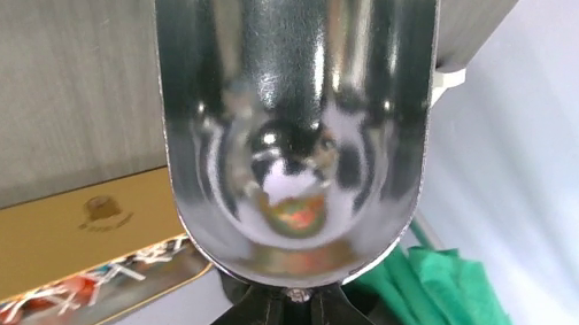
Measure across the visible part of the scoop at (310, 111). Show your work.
Real size ≈ 6.1 cm
Endpoints: (164, 111), (426, 111)
Apparent size = 426 − 164 = 262 px
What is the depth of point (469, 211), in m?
0.608
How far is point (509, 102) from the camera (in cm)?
49.5
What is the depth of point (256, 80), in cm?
9.8
